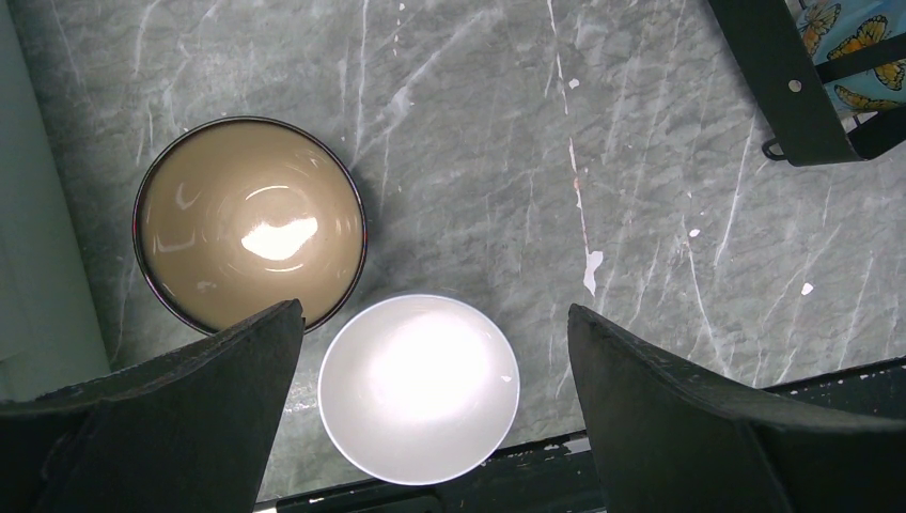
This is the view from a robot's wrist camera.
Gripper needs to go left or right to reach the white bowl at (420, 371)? left
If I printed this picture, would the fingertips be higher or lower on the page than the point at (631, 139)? Lower
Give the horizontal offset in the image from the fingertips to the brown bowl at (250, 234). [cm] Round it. left: 12
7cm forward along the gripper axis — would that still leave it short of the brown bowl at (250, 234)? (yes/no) Yes
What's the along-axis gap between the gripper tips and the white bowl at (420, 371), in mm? 61
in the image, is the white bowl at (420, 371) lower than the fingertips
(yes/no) Yes
